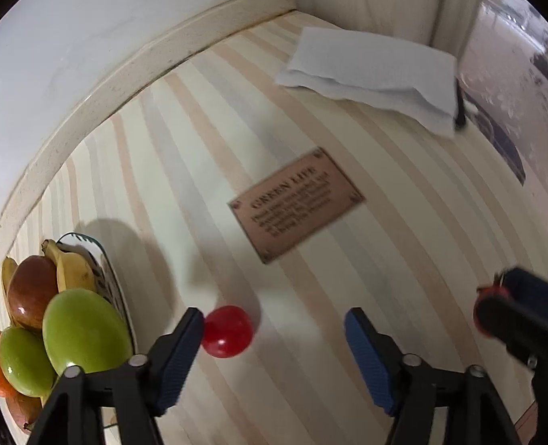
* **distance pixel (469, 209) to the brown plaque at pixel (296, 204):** 122mm
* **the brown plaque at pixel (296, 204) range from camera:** 152mm
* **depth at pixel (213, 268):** 149mm
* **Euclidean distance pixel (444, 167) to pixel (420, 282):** 85mm
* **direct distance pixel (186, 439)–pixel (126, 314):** 100mm
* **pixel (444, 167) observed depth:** 142mm
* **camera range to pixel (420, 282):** 123mm
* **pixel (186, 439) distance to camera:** 114mm
